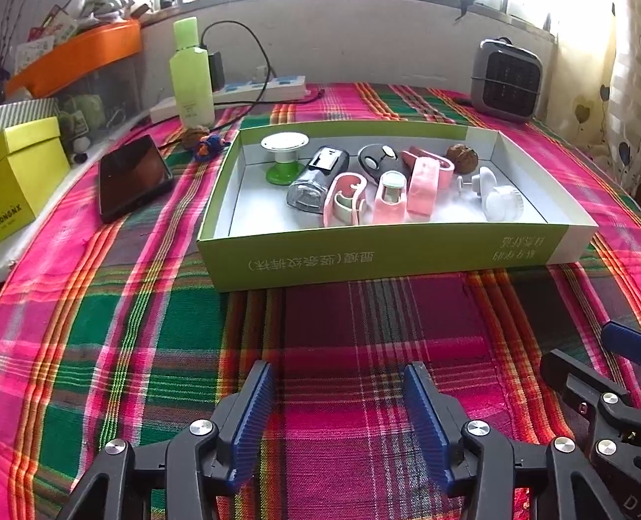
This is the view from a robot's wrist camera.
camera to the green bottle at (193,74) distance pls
296 millimetres.

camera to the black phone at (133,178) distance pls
245 millimetres.

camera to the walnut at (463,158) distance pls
222 millimetres.

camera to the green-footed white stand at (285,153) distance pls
209 millimetres.

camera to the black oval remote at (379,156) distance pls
212 millimetres.

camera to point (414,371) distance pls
99 millimetres.

